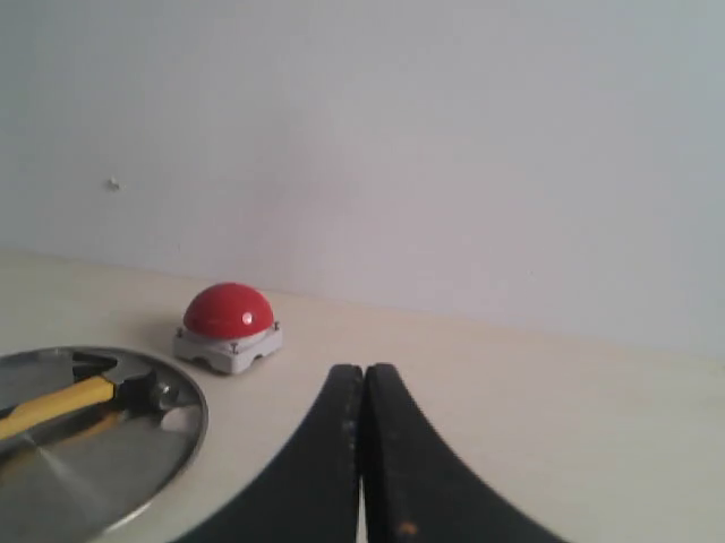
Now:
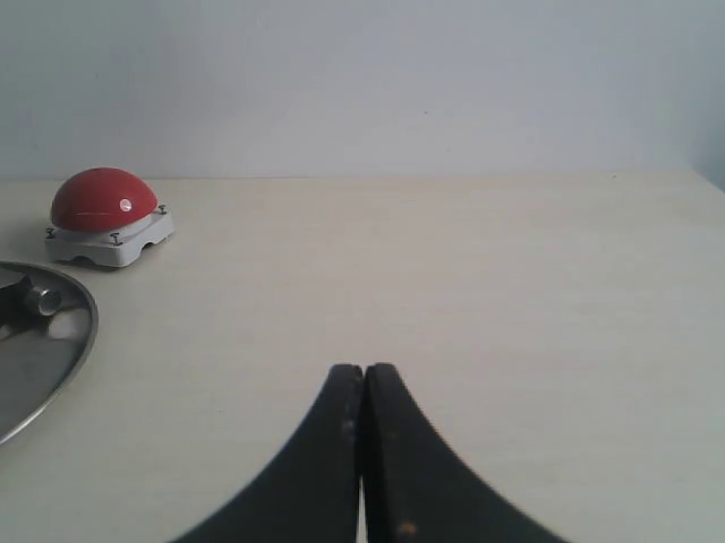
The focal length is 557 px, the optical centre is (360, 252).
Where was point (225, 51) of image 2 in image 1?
[354, 193]
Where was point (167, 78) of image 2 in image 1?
[299, 208]
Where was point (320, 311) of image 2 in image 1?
hidden
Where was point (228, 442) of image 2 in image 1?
out of view
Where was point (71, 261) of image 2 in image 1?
[191, 361]
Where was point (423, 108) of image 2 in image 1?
[526, 265]
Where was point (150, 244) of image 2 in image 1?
[260, 356]
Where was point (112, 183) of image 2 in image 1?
[240, 298]
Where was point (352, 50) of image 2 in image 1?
[467, 206]
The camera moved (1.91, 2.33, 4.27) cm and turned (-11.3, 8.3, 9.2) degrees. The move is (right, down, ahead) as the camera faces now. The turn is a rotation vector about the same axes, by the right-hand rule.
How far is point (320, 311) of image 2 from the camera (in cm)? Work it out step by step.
Match in image 1: hidden, so can't triangulate
Estimated depth ≈ 44.3 cm
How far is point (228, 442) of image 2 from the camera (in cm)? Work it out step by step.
Match in image 1: out of view, so can't triangulate
Estimated depth ≈ 33.6 cm
